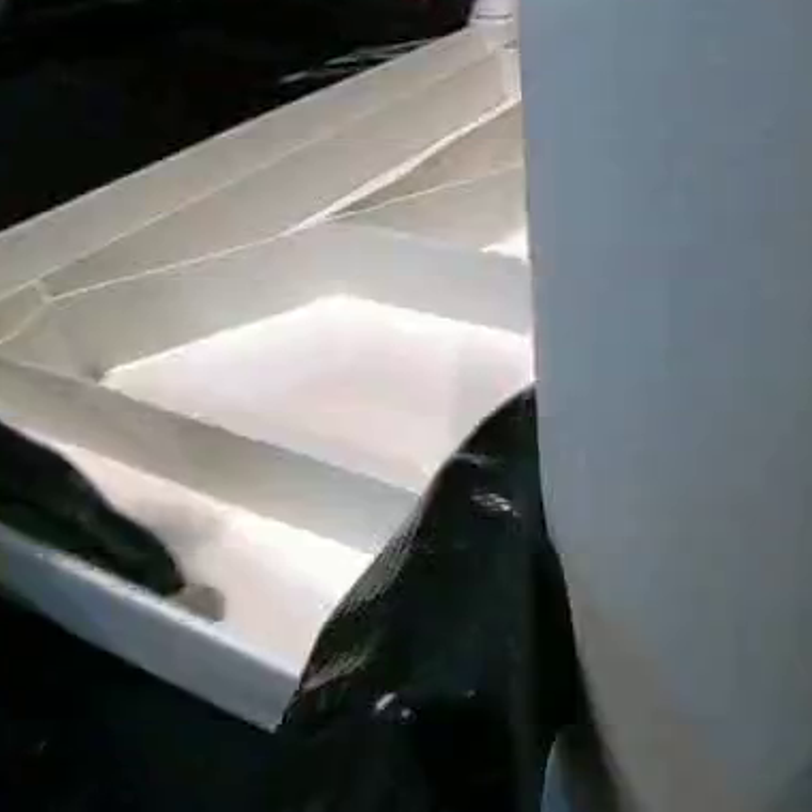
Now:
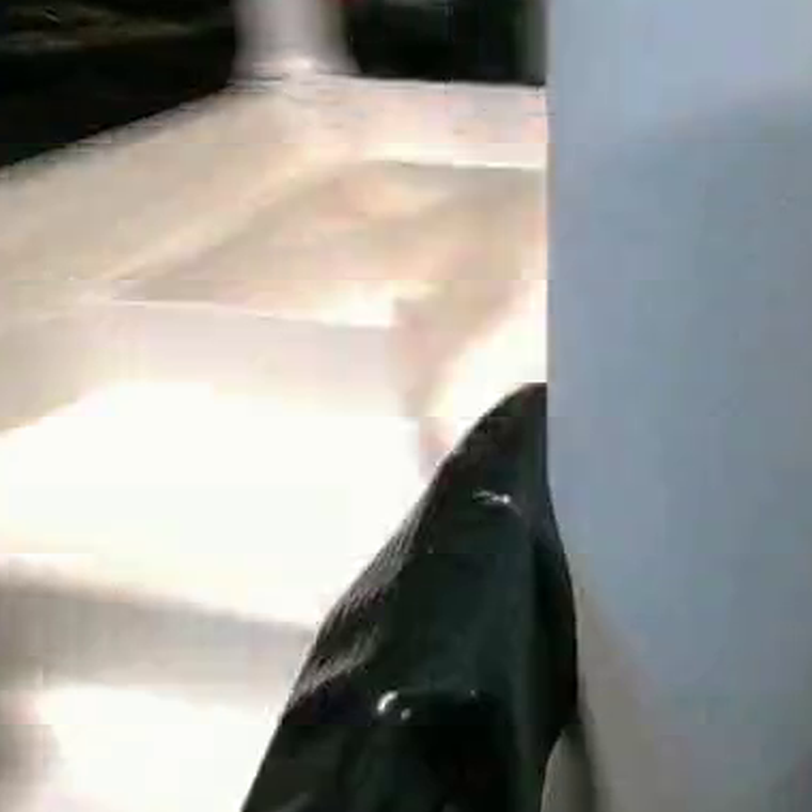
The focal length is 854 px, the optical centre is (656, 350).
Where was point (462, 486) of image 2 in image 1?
on the gripper
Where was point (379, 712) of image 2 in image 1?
on the gripper
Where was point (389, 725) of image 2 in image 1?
on the gripper
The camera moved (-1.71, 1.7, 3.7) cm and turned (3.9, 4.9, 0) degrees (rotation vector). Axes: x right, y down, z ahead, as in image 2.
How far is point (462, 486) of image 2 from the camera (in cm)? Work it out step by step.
Match in image 1: it moves with the camera, so can't triangulate
Depth by eye: about 7.7 cm
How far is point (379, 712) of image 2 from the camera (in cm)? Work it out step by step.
Match in image 1: it moves with the camera, so can't triangulate
Depth by eye: about 5.6 cm
